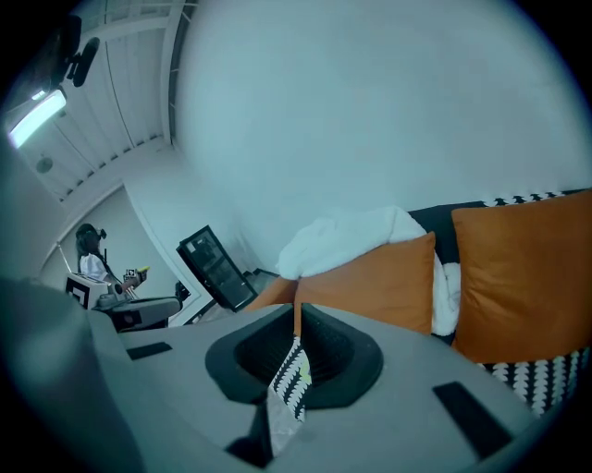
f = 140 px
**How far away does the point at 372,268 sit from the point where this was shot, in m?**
0.350 m

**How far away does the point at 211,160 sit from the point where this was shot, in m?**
1.116 m

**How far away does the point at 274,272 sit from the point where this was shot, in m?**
1.762 m

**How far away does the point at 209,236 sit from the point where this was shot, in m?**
1.385 m

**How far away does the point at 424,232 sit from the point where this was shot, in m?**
0.312 m

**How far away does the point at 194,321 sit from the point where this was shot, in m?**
1.680 m

